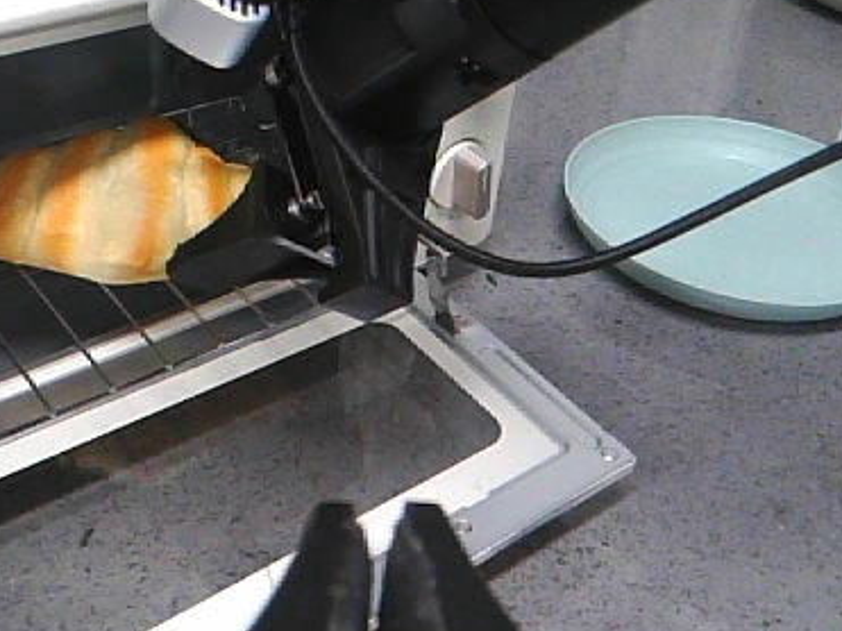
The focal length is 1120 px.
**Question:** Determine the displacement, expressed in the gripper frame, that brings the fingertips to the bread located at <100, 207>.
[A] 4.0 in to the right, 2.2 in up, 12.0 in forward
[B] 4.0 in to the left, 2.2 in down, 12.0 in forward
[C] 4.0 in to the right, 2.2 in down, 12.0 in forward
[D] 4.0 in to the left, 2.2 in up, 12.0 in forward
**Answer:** [B]

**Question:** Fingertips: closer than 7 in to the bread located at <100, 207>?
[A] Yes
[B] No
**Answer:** [B]

